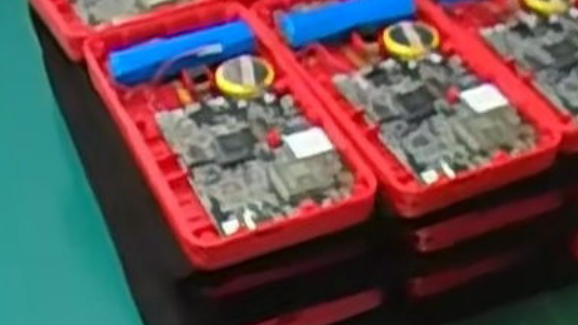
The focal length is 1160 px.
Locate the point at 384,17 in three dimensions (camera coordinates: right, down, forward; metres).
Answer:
(0.035, -0.052, 0.418)

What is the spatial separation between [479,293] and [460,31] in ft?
0.307

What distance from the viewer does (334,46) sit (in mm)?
412

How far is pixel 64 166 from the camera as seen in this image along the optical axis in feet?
2.948

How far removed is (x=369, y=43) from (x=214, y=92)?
59 millimetres

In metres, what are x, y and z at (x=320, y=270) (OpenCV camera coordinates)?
(0.010, 0.035, 0.373)

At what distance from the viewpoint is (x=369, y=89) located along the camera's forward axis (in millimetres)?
395

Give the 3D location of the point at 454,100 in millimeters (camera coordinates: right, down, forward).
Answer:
(56, -21, 389)

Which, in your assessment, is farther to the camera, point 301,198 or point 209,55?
point 209,55

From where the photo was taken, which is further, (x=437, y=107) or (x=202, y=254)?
(x=437, y=107)

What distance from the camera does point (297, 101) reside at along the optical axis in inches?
15.37

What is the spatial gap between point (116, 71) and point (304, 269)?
3.84 inches

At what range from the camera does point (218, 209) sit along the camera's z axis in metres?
0.351

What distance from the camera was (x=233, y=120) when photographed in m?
0.386

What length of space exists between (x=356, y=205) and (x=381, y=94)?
0.059 meters

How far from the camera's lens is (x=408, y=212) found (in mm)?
362

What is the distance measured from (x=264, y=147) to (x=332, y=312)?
2.35 inches

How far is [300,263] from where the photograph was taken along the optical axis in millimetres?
368

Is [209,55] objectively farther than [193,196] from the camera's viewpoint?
Yes

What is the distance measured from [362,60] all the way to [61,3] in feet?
0.416

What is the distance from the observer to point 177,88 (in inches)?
15.66
